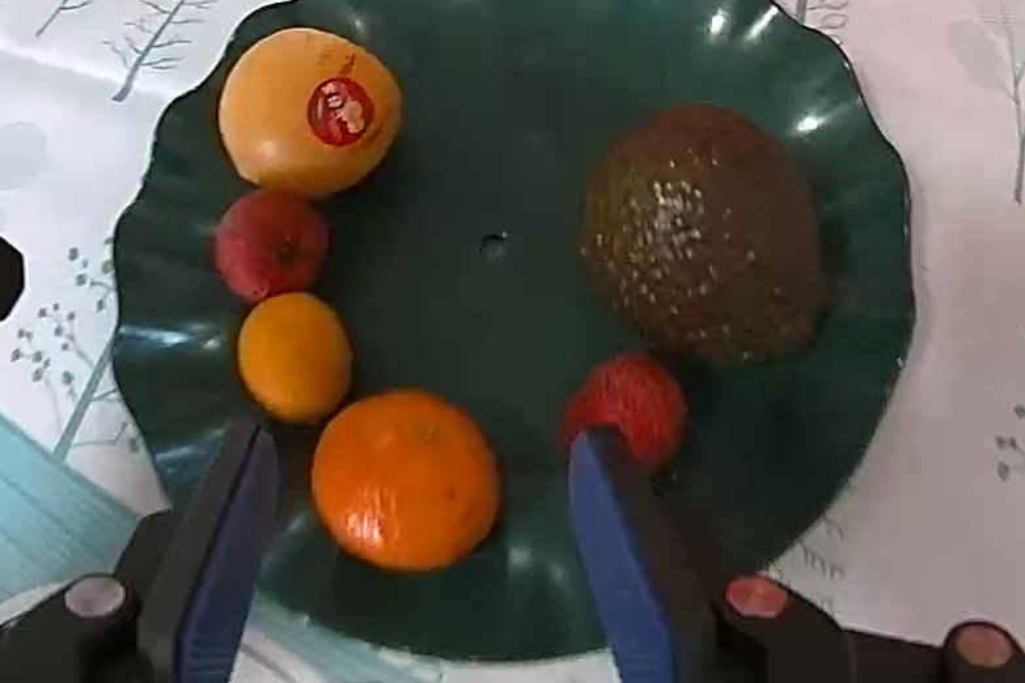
If the mandarin at (406, 480) were packed so it is in the same image column as the avocado, would that mean pushing it left?
No.
A tool is carried from the avocado straight over to the small orange fruit at (295, 356). Does it head right or left in the picture?
Left.
Compared with panning left, does panning the camera right carry less or more chance of the dark green scalloped plate at (797, 513) blocking the middle of the view?
More.
